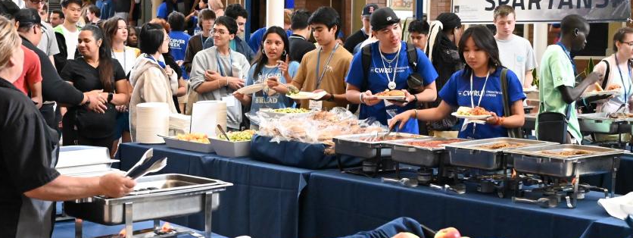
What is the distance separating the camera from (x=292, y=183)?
14.4 feet

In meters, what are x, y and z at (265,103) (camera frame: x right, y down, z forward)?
(-0.33, -0.10, 5.92)

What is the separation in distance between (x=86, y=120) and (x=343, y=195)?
2.16 m

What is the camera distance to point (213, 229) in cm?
487

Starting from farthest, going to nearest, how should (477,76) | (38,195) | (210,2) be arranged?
(210,2) > (477,76) > (38,195)

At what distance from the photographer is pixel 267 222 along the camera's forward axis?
4.52 meters

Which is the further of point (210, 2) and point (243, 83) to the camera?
point (210, 2)

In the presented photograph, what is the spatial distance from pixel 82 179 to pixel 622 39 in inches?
185

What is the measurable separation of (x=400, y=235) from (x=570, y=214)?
3.63 ft

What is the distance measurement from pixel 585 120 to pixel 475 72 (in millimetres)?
1513

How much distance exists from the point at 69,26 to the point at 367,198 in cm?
485

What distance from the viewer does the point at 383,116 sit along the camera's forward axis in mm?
5129

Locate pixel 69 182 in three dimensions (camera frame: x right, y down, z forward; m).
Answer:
(-0.67, 0.17, 2.49)

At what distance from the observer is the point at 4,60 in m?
2.48

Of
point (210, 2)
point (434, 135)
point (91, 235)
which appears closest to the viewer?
point (91, 235)

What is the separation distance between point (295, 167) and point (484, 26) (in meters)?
1.15

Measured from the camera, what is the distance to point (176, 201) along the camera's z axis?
281cm

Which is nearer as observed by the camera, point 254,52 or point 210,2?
point 254,52

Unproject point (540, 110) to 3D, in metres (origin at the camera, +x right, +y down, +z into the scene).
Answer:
(1.22, -0.05, 5.12)

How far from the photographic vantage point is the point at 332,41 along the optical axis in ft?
18.2

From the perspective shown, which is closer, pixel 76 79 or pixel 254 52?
pixel 76 79

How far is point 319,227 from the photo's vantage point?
436 centimetres

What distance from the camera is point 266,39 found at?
5.92m
